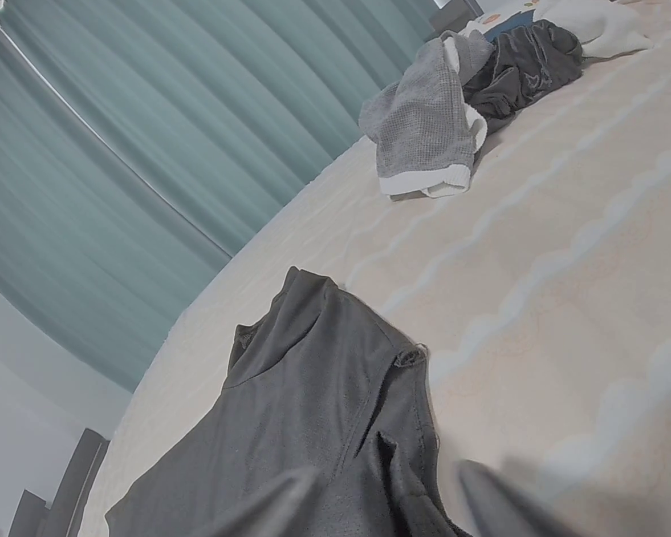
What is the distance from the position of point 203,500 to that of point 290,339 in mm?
167

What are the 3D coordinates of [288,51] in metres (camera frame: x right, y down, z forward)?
(-0.253, -1.047, 1.293)

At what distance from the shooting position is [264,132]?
1444 mm

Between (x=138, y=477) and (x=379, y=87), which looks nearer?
(x=138, y=477)

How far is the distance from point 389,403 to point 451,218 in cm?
16.3

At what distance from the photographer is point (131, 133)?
4.548 feet

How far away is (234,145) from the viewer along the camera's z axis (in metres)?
1.461

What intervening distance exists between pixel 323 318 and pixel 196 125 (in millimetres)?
1558

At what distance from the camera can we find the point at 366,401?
154mm

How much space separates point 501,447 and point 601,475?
0.130 ft

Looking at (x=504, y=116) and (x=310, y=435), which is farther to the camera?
(x=504, y=116)

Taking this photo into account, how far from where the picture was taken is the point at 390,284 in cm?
23.4

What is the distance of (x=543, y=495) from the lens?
66 mm

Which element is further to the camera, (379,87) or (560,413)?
(379,87)

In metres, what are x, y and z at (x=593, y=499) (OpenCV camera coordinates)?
(0.080, 0.070, 0.052)

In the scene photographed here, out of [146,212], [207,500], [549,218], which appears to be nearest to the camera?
[549,218]

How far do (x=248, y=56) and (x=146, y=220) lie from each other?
1016 millimetres

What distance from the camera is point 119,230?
1600 mm

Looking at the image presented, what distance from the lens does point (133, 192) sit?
1522 mm

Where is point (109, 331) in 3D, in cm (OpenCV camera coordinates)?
(-167.3, 39.5, 188.8)

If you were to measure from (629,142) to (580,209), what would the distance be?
8.3 cm

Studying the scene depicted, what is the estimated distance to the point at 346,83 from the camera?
4.507ft

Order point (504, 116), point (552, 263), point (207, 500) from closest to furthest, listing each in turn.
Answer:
point (552, 263) < point (207, 500) < point (504, 116)
